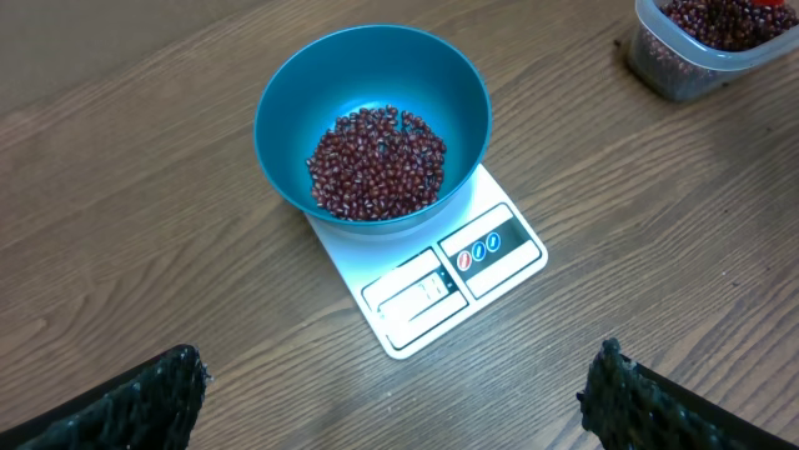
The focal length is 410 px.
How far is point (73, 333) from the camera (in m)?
0.345
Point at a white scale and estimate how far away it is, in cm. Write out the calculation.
Pixel: (426, 274)
Endpoints: (350, 291), (507, 197)
Apparent size = √((507 − 350)² + (291 − 197)²) = 183 px
Actual size ≈ 15.1 cm
Depth = focal length × actual size / apparent size = 410 × 15.1 / 183 = 33.8 cm
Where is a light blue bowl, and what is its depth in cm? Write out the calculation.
Pixel: (372, 66)
Endpoints: (294, 55), (451, 195)
Apparent size = √((451 − 294)² + (195 − 55)²) = 210 px
Actual size ≈ 16.2 cm
Depth = focal length × actual size / apparent size = 410 × 16.2 / 210 = 31.6 cm
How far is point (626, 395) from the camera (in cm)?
8.1
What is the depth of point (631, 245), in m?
0.342
